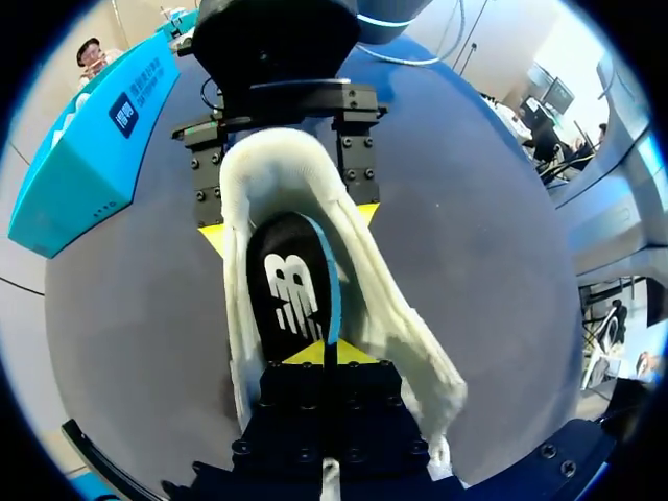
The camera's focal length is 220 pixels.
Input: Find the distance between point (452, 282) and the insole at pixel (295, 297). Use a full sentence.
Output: A string stretched from point (452, 282) to the insole at pixel (295, 297) would measure 153 mm.
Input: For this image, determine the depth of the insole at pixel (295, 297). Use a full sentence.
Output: The insole at pixel (295, 297) has a depth from the camera of 107 mm.
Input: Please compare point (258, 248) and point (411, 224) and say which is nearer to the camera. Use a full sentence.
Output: The nearer to the camera, of point (258, 248) and point (411, 224), is point (258, 248).
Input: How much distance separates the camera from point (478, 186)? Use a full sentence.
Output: Point (478, 186) lies at roughly 222 mm from the camera.
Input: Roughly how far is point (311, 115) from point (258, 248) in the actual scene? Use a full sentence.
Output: The real-world distance between point (311, 115) and point (258, 248) is approximately 84 mm.
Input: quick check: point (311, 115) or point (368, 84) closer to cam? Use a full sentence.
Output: Between point (311, 115) and point (368, 84), the one that comes first in depth is point (311, 115).
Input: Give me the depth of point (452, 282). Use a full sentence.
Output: Point (452, 282) is at a depth of 185 mm.
